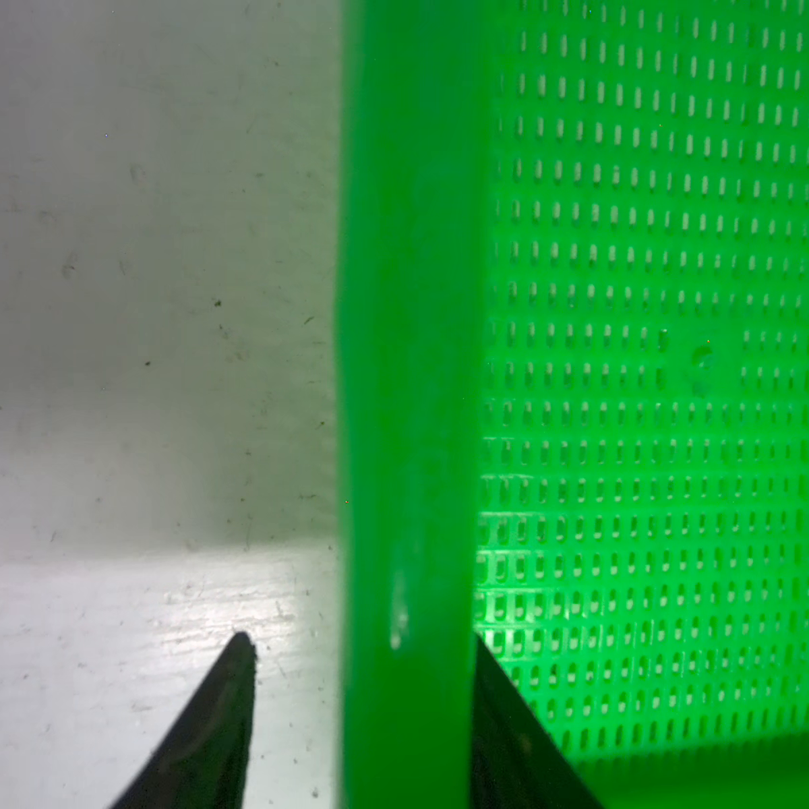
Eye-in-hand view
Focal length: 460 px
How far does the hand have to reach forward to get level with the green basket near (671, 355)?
About 78 millimetres, forward only.
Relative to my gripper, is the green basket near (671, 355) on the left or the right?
Hmm, right.
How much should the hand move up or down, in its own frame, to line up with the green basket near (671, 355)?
It's 31 millimetres up.
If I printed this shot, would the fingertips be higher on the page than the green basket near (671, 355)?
No.
